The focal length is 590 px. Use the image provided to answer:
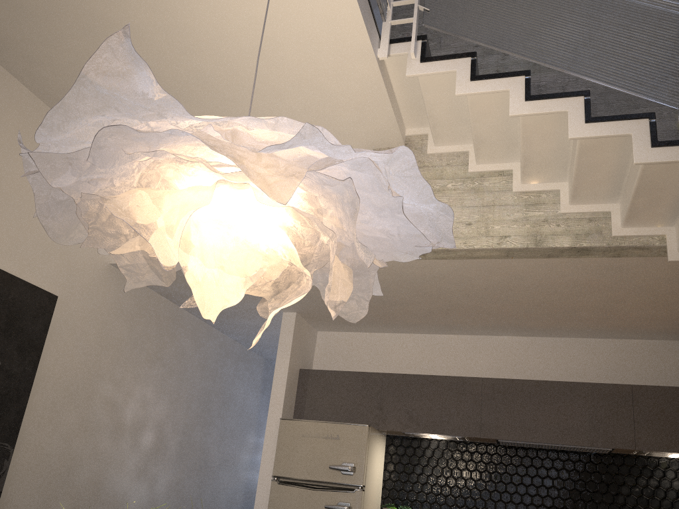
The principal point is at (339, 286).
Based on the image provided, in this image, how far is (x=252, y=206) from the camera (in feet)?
4.96

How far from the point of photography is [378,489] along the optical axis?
5.35 m

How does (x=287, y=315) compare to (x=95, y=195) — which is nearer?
(x=95, y=195)

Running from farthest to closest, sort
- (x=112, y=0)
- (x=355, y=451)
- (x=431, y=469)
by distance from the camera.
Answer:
(x=431, y=469) → (x=355, y=451) → (x=112, y=0)

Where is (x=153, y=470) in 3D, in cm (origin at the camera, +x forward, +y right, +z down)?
(552, -175, 173)

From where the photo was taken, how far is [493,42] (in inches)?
130

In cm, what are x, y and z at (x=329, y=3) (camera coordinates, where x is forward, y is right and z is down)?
(312, -5, -150)

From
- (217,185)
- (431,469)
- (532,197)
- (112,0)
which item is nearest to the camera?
(217,185)

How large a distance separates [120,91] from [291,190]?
43 cm

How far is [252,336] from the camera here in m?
6.75

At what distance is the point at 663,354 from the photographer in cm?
519

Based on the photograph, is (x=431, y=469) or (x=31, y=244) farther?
(x=431, y=469)

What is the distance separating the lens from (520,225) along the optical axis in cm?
381

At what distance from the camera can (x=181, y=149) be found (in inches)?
56.8

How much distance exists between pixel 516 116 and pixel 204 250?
2.71m

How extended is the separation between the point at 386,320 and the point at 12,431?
318 cm

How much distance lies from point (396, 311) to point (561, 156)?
2.17 meters

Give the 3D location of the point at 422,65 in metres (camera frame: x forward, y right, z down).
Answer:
(3.44, 0.48, -1.29)

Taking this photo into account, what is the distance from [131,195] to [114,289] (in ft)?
12.7

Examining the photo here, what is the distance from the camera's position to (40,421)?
4.23m

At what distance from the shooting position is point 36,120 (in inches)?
165

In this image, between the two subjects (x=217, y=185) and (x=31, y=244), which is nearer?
(x=217, y=185)

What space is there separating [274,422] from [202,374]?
138cm
